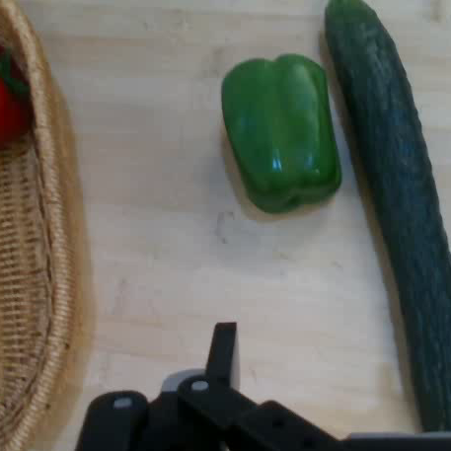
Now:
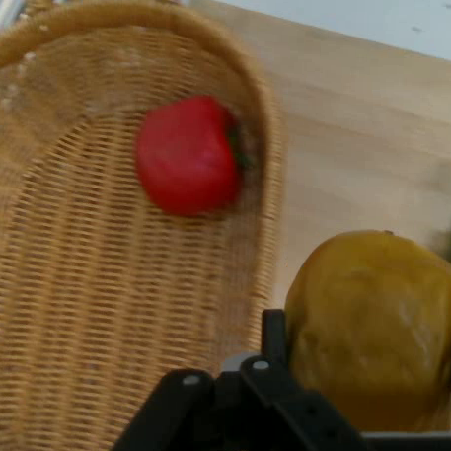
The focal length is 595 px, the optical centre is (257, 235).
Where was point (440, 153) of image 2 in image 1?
[211, 40]
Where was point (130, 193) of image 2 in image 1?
out of view
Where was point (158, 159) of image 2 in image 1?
out of view
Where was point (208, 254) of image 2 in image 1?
[19, 189]
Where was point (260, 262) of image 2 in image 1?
[47, 174]
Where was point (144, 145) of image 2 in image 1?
out of view
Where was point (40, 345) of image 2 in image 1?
out of view
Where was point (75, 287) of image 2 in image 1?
out of view
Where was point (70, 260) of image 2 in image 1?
out of view
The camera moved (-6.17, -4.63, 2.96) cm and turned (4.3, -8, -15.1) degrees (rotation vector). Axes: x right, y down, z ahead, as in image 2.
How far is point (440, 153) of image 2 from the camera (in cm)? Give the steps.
Same point in image 1: (211, 40)
Lens distortion: small
Corrected for the turn = (211, 40) rotated by (-4.3, 8, 15.1) degrees = (339, 93)
Parallax in x = 339 − 440 = -101 px
Pixels from centre = 339 − 257 = 82 px
Depth = (focal length × move right − pixels from centre × move ahead) ÷ parallax = (595 × (-6.17) − 82 × 2.96) ÷ (-101) = (-3671.15 − 242.72) ÷ (-101) = -3913.87 ÷ (-101) = 38.8 cm
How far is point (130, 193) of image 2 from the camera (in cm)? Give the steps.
Same point in image 1: out of view, so can't triangulate
Depth by eye ≈ 42.9 cm
